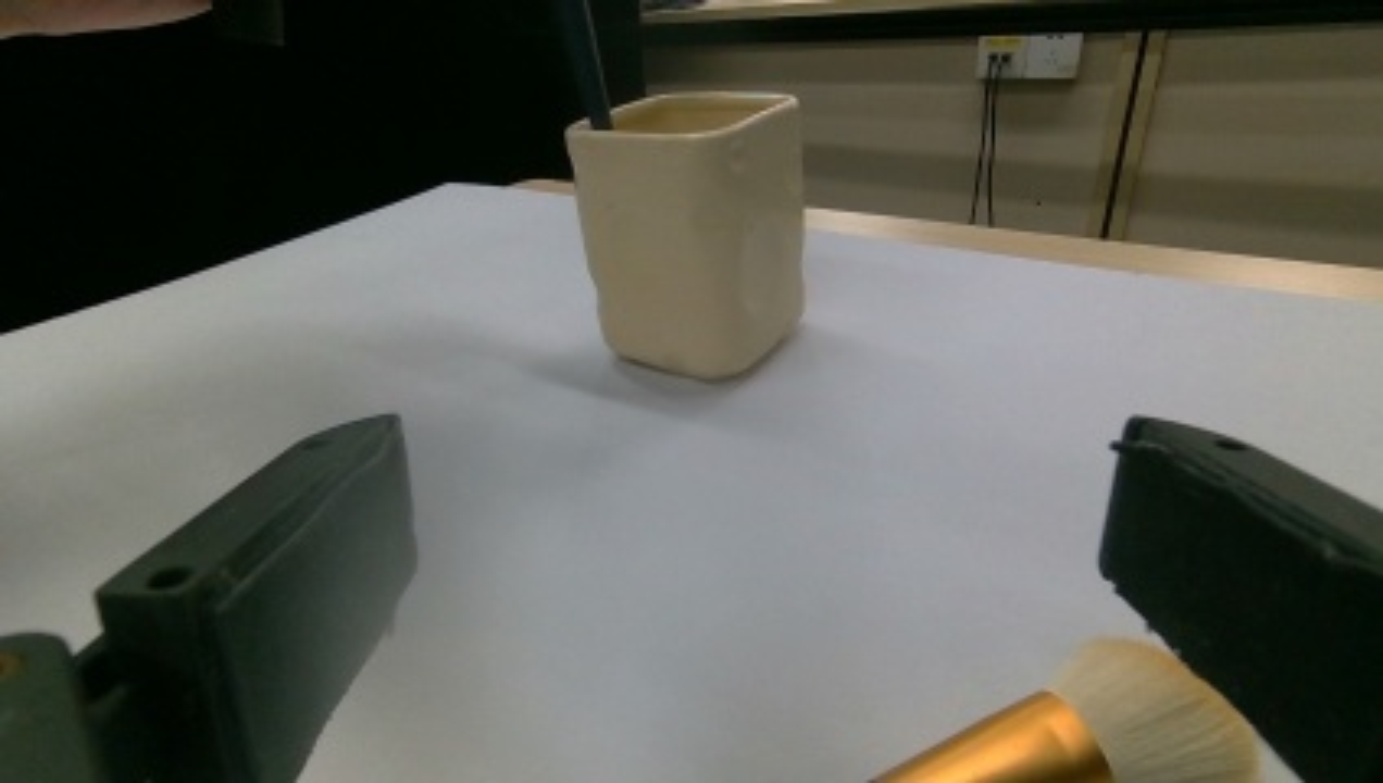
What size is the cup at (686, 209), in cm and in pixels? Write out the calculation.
Real size ≈ 13.7 cm
Edges: (680, 94), (697, 378)
Apparent size = √((697 − 680)² + (378 − 94)²) = 285 px
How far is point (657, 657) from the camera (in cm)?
19.6
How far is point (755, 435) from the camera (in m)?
0.28
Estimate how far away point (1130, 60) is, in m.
1.22
